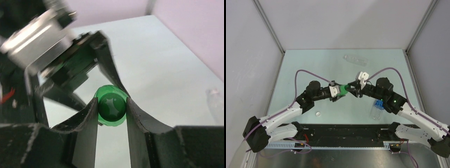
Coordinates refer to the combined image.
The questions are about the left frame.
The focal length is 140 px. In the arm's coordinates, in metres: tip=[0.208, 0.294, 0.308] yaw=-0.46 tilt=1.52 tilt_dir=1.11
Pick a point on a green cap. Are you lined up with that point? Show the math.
Green cap: at (112, 107)
Spot straight below the gripper: (105, 151)
Offset right in the image ≈ -0.002 m
Offset up in the image ≈ -0.012 m (as if seen from straight overhead; perspective puts the point's pixel above the landing spot)
Image right, in the arm's axes = (cos(yaw), sin(yaw)) = (cos(-0.46), sin(-0.46)) = (0.896, -0.444)
Image up, in the arm's axes = (-sin(yaw), cos(yaw)) = (0.444, 0.896)
Move = offset right * image right + offset up * image up = -0.002 * (0.896, -0.444) + (-0.012) * (0.444, 0.896) = (-0.007, -0.010) m
Target = tip + move = (0.208, 0.294) + (-0.007, -0.010) = (0.201, 0.284) m
Length of the move = sqrt((-0.007)^2 + (-0.010)^2) = 0.012 m
Lined up (within 0.02 m)? 0.012 < 0.02, so yes
